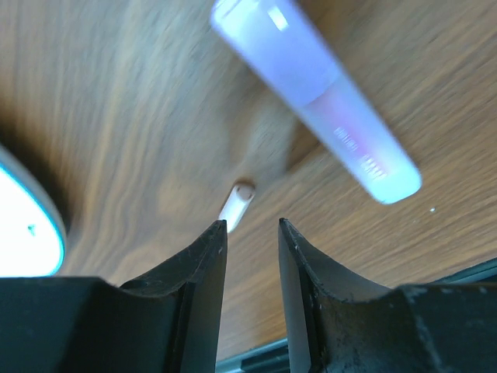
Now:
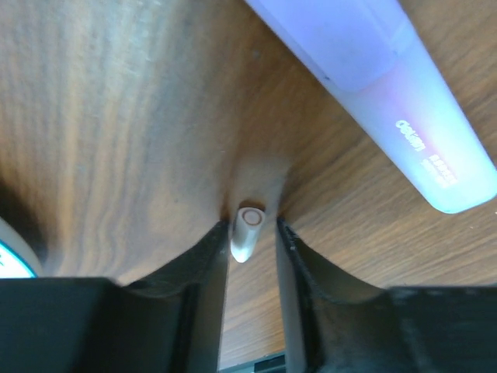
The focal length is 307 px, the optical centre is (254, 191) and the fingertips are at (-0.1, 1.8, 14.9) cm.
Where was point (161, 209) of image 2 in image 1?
[168, 192]
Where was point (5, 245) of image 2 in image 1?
[47, 214]
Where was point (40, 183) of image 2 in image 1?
[77, 166]
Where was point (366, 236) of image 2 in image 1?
[331, 226]
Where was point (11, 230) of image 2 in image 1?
[51, 202]
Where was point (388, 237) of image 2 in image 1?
[349, 227]
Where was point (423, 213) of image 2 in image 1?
[373, 207]
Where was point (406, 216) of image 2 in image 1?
[360, 209]
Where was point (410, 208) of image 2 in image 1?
[362, 202]
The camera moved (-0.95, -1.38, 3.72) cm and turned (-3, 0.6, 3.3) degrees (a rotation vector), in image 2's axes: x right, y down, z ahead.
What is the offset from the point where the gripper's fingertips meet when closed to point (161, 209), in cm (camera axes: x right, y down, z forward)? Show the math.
Same point in image 1: (168, 192)
Lens distortion: small
Without the rotation = (168, 192) rotated by (3, -0.6, -3.3) degrees = (164, 181)
Shift in y = 181 − 209 = -28 px
Pixels from centre = 181 − 191 = -10 px
Depth = (focal length × move down − pixels from centre × move ahead) / shift = (307 × (-1.38) − (-10) × 3.72) / (-28) = (-423.66 − (-37.2)) / (-28) = -386.46 / (-28) = 13.8 cm
Right of the camera = (x − centre x) × depth / focal length = (161 − 254) × 13.8 / 307 = -4.2 cm
Down from the camera = (y − centre y) × depth / focal length = (209 − 191) × 13.8 / 307 = 0.8 cm
From the fingertips = (right, down, depth) − fingertips = (-4.2, 0.8, 13.8) − (-0.1, 1.8, 14.9) = (-4.1, -1.0, -1.1) cm
Between the fingers? maybe
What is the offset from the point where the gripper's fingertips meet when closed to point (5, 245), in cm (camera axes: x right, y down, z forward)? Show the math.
Same point in image 1: (47, 214)
Lens distortion: small
Without the rotation = (47, 214) rotated by (3, -0.6, -3.3) degrees = (44, 210)
Shift in x = 44 − 5 = 39 px
Pixels from centre = 44 − 254 = -210 px
Depth = (focal length × move right − pixels from centre × move ahead) / shift = (307 × (-0.95) − (-210) × 3.72) / 39 = (-291.65 − (-781.2)) / 39 = 489.55 / 39 = 12.6 cm
Right of the camera ≈ -10.4 cm
Down from the camera ≈ 2.2 cm
From the fingertips = (right, down, depth) − fingertips = (-10.4, 2.2, 12.6) − (-0.1, 1.8, 14.9) = (-10.3, 0.4, -2.3) cm
Between the fingers? no
